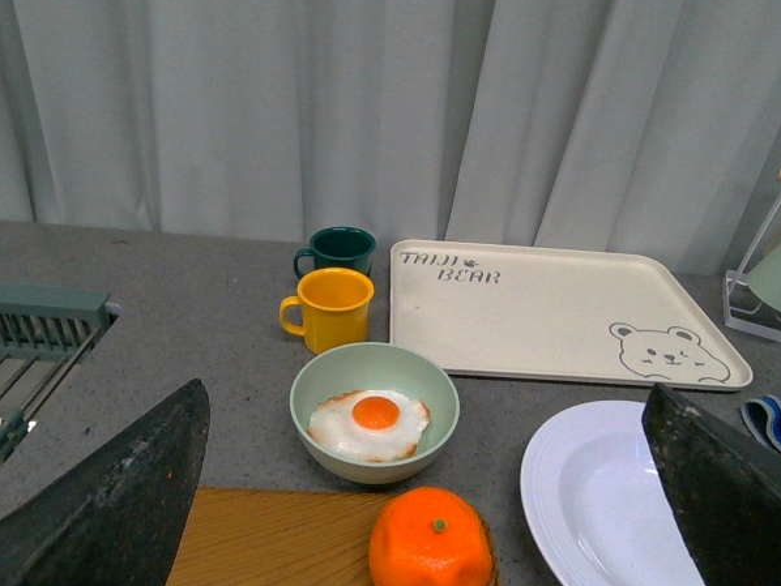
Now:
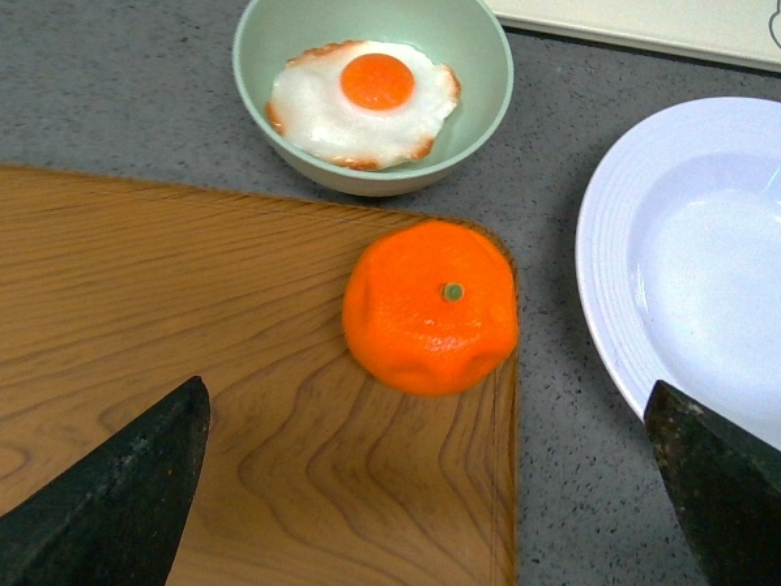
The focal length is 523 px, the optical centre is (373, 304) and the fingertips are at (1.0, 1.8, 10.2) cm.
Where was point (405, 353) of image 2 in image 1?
[415, 572]
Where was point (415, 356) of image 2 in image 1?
[422, 574]
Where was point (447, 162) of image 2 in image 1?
[425, 453]
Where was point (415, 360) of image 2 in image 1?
[423, 577]
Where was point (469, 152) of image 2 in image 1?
[438, 446]
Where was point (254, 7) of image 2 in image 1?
[300, 375]
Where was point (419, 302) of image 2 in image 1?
[420, 534]
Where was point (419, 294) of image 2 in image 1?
[419, 529]
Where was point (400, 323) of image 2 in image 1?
[409, 550]
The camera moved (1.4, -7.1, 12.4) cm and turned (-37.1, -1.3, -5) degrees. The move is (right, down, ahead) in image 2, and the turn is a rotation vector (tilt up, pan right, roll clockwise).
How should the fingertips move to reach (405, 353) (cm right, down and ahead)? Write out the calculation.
Same point in image 1: (415, 572)
Lens distortion: small
With the camera's turn undone = (415, 572) rotated by (37.1, 1.3, 5) degrees = (416, 215)
Parallax in y = 215 - 353 = -138 px
Pixels from centre = 215 - 304 = -89 px
Depth = (focal length * move down - pixels from centre * move ahead) / parallax = (523 * (-7.1) - (-89) * 12.4) / (-138) = (-3713.3 - (-1103.6)) / (-138) = -2609.7 / (-138) = 18.9 cm
Right of the camera = (x - centre x) * depth / focal length = (405 - 373) * 18.9 / 523 = 1.2 cm
Down from the camera = (y - centre y) * depth / focal length = (353 - 304) * 18.9 / 523 = 1.8 cm
From the fingertips = (right, down, depth) - fingertips = (1.2, 1.8, 18.9) - (1.0, 1.8, 10.2) = (0.2, 0.0, 8.7) cm
Between the fingers? no
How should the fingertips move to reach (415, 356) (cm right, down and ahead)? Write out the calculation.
Same point in image 1: (422, 574)
Lens distortion: small
With the camera's turn undone = (422, 574) rotated by (37.1, 1.3, 5) degrees = (422, 218)
Parallax in y = 218 - 356 = -138 px
Pixels from centre = 218 - 304 = -86 px
Depth = (focal length * move down - pixels from centre * move ahead) / parallax = (523 * (-7.1) - (-86) * 12.4) / (-138) = (-3713.3 - (-1066.4)) / (-138) = -2646.9 / (-138) = 19.2 cm
Right of the camera = (x - centre x) * depth / focal length = (415 - 373) * 19.2 / 523 = 1.5 cm
Down from the camera = (y - centre y) * depth / focal length = (356 - 304) * 19.2 / 523 = 1.9 cm
From the fingertips = (right, down, depth) - fingertips = (1.5, 1.9, 19.2) - (1.0, 1.8, 10.2) = (0.5, 0.1, 9.0) cm
Between the fingers? no
